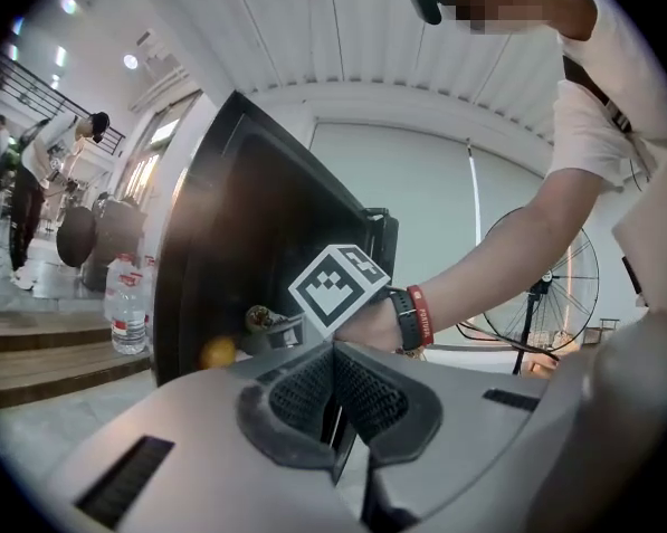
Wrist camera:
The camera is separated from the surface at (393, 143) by 1589 mm.
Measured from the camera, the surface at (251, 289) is 501 mm away.
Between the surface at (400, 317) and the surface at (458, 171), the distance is 2183 mm.
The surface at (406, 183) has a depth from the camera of 1534 mm.
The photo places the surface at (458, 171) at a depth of 1483 mm.
